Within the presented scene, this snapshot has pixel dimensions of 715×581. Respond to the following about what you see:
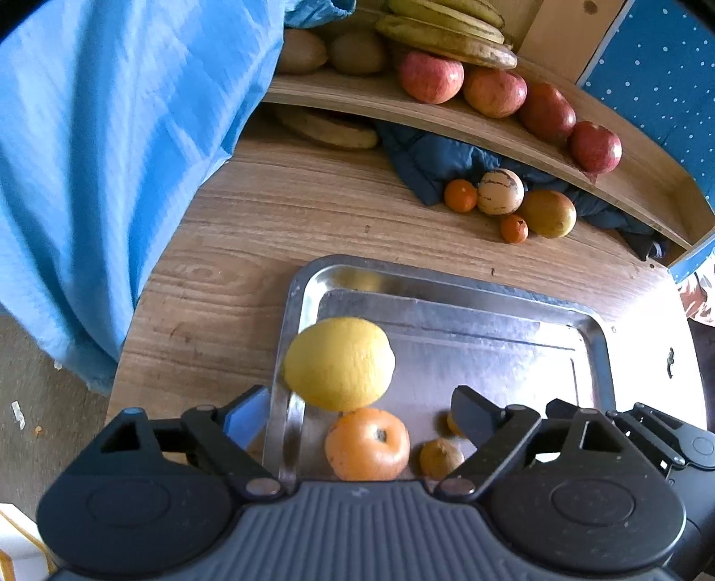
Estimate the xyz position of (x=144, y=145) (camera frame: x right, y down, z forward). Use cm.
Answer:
(-15.3, -11.4, 17.7)

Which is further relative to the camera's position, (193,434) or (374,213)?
(374,213)

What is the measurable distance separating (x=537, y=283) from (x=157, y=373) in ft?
1.085

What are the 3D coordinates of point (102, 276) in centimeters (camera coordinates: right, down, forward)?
(-16.8, -1.9, 16.6)

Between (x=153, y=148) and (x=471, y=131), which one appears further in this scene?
(x=471, y=131)

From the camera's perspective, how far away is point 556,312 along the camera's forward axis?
262 millimetres

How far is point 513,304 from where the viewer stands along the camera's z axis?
0.839 feet

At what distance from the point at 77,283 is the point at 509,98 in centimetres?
40.7

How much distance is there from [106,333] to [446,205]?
328mm

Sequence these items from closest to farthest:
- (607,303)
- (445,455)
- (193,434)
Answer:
(193,434) → (445,455) → (607,303)

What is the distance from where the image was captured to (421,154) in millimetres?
288

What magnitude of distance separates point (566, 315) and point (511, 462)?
10.04 inches

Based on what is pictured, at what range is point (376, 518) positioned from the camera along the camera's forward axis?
2.02 inches

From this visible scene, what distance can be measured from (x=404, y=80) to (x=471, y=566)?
328 mm

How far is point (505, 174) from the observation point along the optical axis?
0.893ft

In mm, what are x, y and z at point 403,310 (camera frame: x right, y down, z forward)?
(33, 3, 244)

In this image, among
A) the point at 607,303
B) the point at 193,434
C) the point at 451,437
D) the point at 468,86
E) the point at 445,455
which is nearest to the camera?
the point at 193,434

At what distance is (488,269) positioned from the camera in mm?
281

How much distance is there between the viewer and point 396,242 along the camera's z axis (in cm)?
27.3

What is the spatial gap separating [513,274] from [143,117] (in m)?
0.334

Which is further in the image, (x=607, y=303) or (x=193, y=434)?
(x=607, y=303)

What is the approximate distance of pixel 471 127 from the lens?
0.891ft

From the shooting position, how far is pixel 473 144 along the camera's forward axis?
0.280 m
